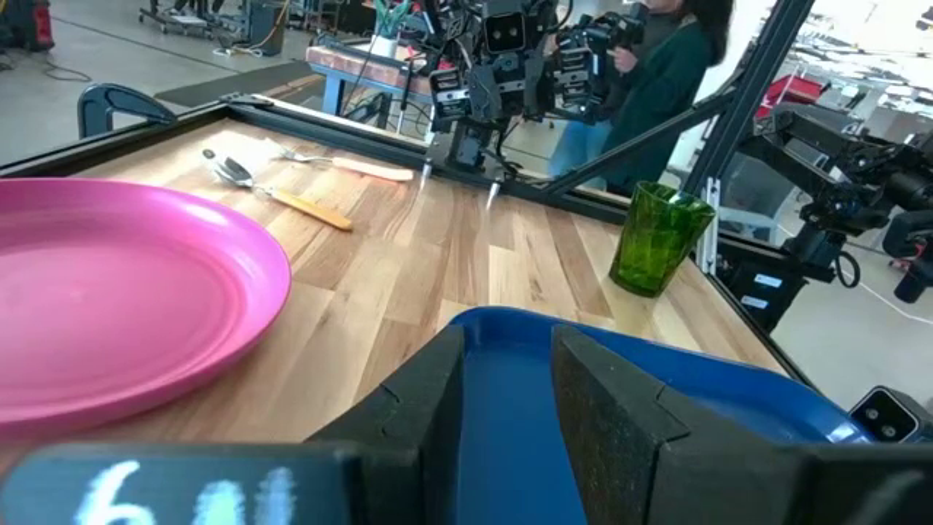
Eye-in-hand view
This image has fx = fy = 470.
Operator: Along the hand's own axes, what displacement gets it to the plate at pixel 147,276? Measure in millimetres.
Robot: left: 249 millimetres, then down: 69 millimetres, then forward: 225 millimetres
